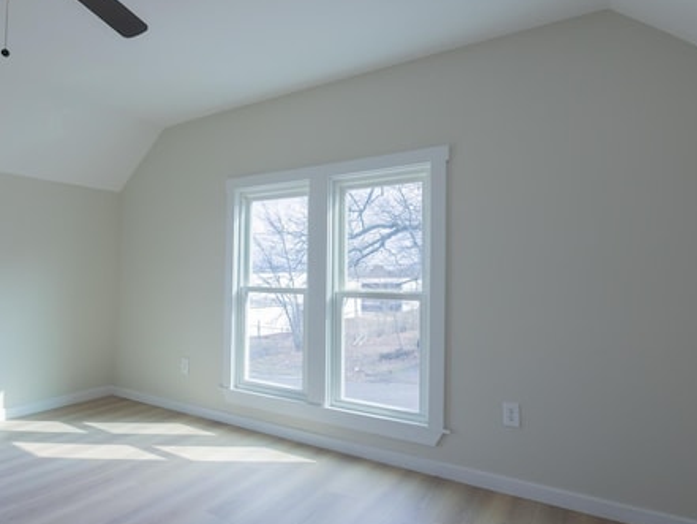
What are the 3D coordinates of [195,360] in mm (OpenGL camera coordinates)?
(-1340, -852, -3898)

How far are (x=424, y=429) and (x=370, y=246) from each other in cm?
123

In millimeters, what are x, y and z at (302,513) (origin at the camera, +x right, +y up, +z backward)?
(-242, -1292, -2343)

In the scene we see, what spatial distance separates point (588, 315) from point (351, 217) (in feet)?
5.19

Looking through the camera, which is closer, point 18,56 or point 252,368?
point 18,56

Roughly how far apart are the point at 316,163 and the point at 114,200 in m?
2.39

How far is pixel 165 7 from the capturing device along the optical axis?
232 centimetres

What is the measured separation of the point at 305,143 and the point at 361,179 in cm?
53

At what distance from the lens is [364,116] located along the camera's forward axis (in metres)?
3.15

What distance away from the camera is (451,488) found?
2681 millimetres

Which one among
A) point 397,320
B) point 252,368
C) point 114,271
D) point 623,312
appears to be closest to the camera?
point 623,312

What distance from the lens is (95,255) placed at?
4285 millimetres

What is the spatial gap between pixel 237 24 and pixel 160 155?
2.10 metres

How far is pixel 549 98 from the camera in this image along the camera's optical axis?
2603 mm

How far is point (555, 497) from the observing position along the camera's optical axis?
2507 mm

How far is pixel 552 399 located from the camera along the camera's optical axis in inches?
99.8

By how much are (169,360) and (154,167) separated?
1.81m

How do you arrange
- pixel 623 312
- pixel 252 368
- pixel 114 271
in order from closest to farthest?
1. pixel 623 312
2. pixel 252 368
3. pixel 114 271

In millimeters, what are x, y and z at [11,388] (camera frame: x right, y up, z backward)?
(-2815, -1056, -3636)

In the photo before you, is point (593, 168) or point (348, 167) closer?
point (593, 168)

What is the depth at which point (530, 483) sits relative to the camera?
8.46 feet

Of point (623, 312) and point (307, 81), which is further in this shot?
point (307, 81)

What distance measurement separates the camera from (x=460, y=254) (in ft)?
9.17
